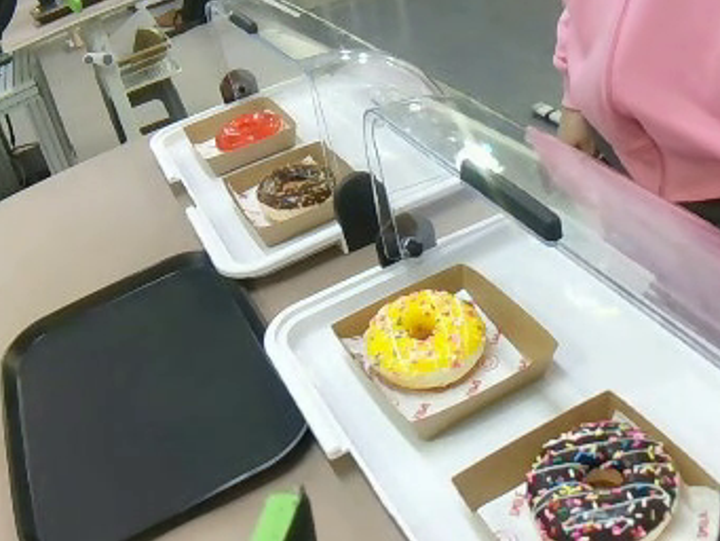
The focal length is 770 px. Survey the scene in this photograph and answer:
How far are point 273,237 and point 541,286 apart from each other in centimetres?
31.1

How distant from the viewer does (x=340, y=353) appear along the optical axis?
636 millimetres

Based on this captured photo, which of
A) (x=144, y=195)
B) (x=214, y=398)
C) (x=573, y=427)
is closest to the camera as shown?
(x=573, y=427)

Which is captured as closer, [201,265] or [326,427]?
[326,427]

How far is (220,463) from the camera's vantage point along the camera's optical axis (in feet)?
1.958

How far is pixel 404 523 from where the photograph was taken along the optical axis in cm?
47.5

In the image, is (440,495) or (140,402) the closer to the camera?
(440,495)

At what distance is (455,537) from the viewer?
0.467 metres

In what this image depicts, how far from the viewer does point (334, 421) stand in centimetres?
56.3

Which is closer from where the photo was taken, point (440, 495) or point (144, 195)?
point (440, 495)

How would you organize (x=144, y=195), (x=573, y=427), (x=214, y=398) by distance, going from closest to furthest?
(x=573, y=427), (x=214, y=398), (x=144, y=195)

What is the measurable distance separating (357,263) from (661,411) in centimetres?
36.0

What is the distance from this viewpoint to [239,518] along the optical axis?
533 millimetres

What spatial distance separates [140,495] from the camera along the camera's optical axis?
23.38 inches

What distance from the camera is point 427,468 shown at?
520mm

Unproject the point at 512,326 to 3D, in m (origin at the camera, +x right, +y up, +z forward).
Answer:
(0.116, -0.043, 0.582)

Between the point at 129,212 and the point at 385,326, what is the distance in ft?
1.791

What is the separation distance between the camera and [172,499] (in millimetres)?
574

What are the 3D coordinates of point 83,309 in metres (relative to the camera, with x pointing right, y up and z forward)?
(-0.318, -0.043, 0.847)

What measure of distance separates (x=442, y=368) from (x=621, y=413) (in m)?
0.134

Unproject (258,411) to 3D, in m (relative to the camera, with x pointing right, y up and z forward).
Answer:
(-0.086, -0.116, 0.635)

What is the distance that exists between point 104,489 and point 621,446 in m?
0.414

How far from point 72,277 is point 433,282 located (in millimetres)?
489
